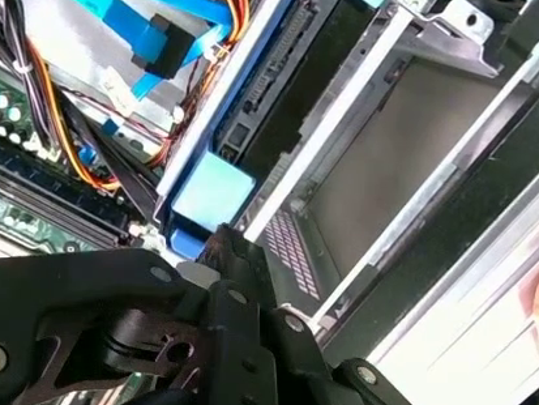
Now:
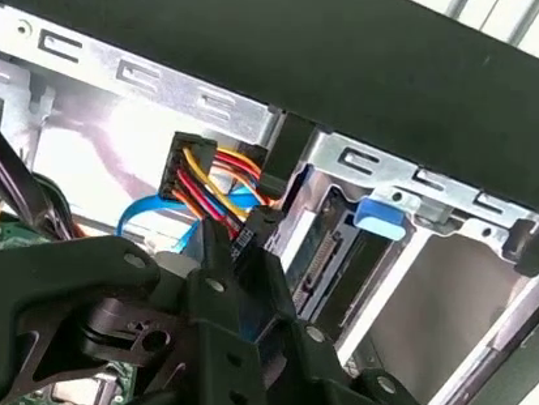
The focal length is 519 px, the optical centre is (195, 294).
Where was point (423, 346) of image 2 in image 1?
[377, 223]
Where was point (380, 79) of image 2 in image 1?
out of view
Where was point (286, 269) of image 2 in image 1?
[250, 48]
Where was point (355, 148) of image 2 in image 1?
out of view
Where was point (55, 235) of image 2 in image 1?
[3, 41]
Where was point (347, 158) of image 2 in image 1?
out of view
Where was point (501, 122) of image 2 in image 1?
out of view
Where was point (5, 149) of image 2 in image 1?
out of view
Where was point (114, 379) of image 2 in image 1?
hidden
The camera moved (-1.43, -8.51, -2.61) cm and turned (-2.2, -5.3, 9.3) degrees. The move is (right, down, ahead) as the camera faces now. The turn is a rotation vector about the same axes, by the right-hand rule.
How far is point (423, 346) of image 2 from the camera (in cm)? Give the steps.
Same point in image 1: (377, 223)
Lens distortion: small
Corrected for the turn = (377, 223) rotated by (2.2, 5.3, -9.3) degrees = (418, 166)
Shift in y = 166 - 346 = -180 px
Pixels from centre = 166 - 294 = -128 px
Depth = (focal length * move down - pixels from centre * move ahead) / shift = (519 * (-8.51) - (-128) * (-2.61)) / (-180) = (-4416.69 - 334.08) / (-180) = -4750.77 / (-180) = 26.4 cm
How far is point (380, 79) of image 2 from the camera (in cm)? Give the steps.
Same point in image 1: out of view, so can't triangulate
Depth ≈ 13.8 cm
